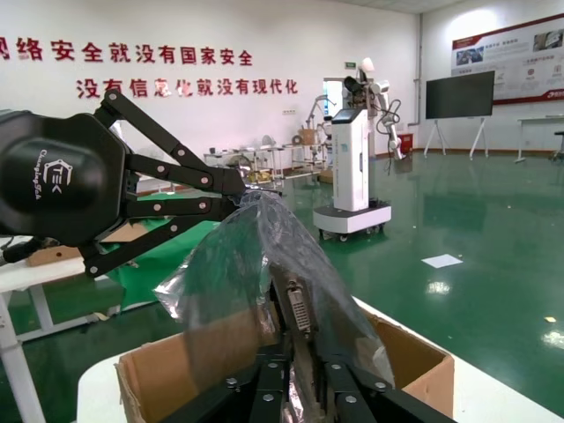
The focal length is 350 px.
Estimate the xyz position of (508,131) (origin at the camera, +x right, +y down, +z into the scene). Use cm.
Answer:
(430.1, -157.5, 655.9)

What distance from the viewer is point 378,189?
5.294m

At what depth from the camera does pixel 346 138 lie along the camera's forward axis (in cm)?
301.4

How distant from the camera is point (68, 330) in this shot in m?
2.091

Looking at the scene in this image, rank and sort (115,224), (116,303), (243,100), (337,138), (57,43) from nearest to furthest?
(115,224), (116,303), (337,138), (57,43), (243,100)

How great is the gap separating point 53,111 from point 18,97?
427 millimetres

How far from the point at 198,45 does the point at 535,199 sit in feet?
17.584

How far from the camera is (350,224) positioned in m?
3.114

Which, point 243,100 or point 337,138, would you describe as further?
point 243,100

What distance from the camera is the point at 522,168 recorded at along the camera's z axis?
19.192 ft

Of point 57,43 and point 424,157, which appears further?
point 424,157

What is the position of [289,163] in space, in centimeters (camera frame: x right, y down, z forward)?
(10.3, -92.3, 635.5)

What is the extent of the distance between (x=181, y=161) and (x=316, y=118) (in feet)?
22.000

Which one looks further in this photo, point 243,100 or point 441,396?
point 243,100

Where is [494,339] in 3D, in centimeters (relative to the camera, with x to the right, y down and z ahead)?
(105.7, 63.1, 171.2)

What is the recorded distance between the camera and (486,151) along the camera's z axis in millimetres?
6893

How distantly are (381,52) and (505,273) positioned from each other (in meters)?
5.975

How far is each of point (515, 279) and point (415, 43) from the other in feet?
22.131

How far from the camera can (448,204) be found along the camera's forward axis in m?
4.227

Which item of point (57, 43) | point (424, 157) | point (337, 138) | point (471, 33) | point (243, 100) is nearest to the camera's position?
point (337, 138)

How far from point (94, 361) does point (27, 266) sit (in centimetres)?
85.3

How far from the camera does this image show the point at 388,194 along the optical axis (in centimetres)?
499.4

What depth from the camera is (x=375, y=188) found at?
5.448 meters
